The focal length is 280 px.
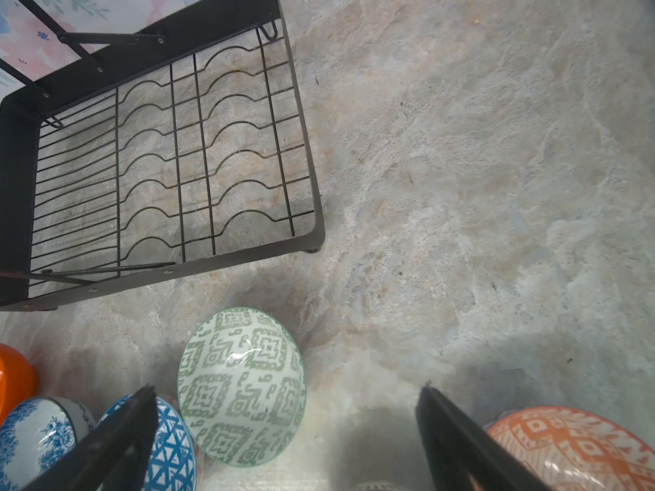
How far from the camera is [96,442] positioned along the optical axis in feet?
0.189

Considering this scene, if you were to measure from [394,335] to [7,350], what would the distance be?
439 mm

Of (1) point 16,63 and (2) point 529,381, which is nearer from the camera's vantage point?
(2) point 529,381

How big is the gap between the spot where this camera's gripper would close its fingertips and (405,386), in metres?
0.202

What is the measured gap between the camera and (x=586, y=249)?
27.0 cm

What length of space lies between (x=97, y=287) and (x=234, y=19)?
0.332 metres

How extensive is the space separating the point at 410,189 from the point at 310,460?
26.6cm

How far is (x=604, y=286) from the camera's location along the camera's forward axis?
10.37 inches

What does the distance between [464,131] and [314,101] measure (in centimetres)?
16.6

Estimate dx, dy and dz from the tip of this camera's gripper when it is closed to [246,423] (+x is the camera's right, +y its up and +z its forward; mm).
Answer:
(-64, -110, 162)

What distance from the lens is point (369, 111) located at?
0.321m

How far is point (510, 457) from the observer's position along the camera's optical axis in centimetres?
7.4

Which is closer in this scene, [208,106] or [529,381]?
[529,381]

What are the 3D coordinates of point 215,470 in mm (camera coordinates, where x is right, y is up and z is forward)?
(-116, -217, 267)

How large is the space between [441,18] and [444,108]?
4.19 inches

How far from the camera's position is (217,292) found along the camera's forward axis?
30.2 cm

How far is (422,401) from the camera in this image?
103mm

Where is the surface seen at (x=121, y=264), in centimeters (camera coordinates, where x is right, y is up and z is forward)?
(-26.7, -2.4, 32.0)

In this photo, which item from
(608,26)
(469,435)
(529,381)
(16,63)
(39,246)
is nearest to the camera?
(469,435)

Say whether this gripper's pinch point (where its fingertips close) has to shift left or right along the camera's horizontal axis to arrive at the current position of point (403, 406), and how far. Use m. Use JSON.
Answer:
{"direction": "right", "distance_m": 0.081}

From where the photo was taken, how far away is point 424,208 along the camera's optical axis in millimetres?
293

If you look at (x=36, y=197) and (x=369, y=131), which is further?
(x=36, y=197)

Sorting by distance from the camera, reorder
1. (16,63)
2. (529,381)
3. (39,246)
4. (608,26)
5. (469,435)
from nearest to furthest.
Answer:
(469,435) < (529,381) < (608,26) < (39,246) < (16,63)

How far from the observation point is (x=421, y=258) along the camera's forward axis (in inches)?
11.15

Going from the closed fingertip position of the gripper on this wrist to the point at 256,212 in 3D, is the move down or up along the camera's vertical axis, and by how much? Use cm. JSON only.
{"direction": "up", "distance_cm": 8.6}

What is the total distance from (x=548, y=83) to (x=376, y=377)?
314 millimetres

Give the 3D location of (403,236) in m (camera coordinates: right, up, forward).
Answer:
(0.073, 0.008, 0.290)
